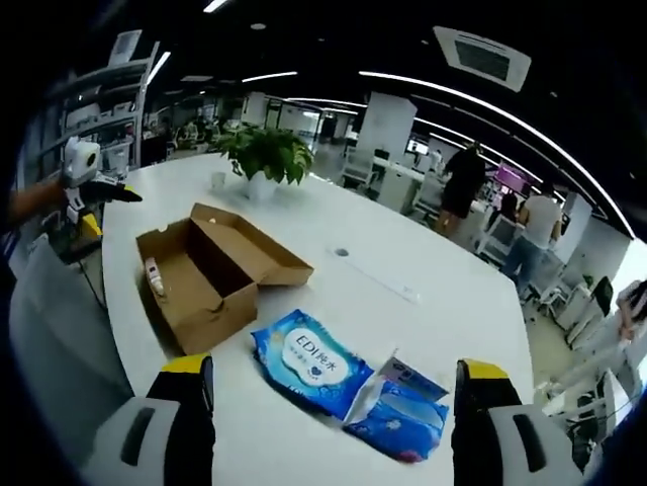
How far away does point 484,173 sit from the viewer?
6.649ft

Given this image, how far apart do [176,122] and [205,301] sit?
6.364m

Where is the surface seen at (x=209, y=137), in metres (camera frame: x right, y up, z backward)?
(-3.431, 3.411, -4.492)

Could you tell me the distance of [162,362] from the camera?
23.1 centimetres

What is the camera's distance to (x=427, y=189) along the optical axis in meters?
2.879

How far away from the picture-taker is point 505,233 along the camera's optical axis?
178.6 cm

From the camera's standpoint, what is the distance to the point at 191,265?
41.9cm

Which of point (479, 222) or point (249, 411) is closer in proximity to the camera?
point (249, 411)

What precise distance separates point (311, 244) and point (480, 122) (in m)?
5.746

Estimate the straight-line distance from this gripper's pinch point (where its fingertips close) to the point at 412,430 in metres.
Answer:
0.201

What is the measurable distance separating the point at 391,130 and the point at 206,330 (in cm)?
574.2

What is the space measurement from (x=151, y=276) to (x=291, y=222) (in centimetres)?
47.9

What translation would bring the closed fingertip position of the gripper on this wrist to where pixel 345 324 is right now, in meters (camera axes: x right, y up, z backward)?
(0.012, -0.071, -0.282)

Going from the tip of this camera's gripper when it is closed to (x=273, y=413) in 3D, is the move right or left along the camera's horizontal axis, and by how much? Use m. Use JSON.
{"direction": "left", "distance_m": 0.095}

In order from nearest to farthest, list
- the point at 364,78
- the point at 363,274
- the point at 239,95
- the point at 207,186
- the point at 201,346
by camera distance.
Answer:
the point at 201,346 → the point at 363,274 → the point at 207,186 → the point at 364,78 → the point at 239,95

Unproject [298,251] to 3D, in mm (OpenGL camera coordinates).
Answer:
(-94, 23, -575)

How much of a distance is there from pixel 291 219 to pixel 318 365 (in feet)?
1.770

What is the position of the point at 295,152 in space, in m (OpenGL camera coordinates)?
(-0.139, 0.398, -0.713)

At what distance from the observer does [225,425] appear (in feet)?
0.648

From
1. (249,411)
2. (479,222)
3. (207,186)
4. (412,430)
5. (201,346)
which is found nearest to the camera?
(412,430)

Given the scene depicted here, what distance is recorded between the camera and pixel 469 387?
6.8cm

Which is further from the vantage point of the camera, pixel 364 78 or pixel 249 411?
pixel 364 78

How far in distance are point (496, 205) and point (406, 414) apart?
10.925 feet

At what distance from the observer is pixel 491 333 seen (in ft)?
1.519

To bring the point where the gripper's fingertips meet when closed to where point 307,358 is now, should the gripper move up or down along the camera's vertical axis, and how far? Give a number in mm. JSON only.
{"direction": "down", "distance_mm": 91}

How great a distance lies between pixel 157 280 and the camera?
12.67 inches
